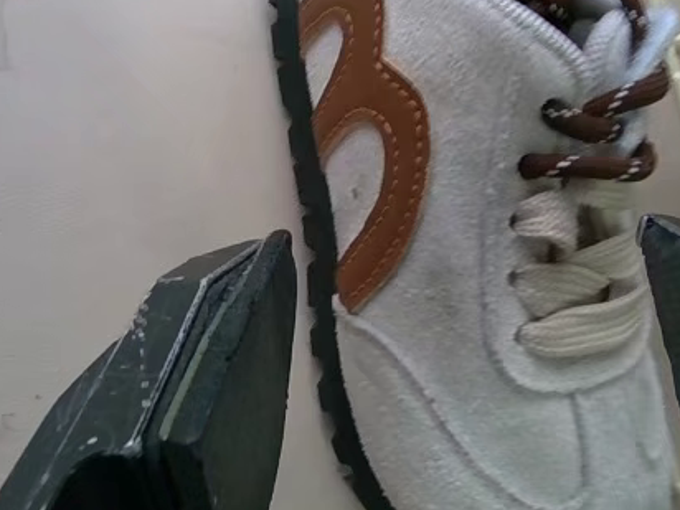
[request] Estimate how far from the lens the small white shoe at x=462, y=226 is. No need to be exact. Answer in a sentence.
[reply] It's 133 millimeters away.
[request] Of the spot at x=565, y=296 and the spot at x=347, y=235, which sits deeper in the scene? Tell me briefly.
[reply] The spot at x=347, y=235, I'd say.
[request] Depth reading at the spot at x=411, y=418? No need to be exact. Answer in a sentence.
[reply] That's 140 millimeters.
[request] I'm wondering how far the spot at x=428, y=195 is from the small white shoe at x=462, y=226. No need to be exact. Tell me briefly.
[reply] Approximately 10 millimeters.
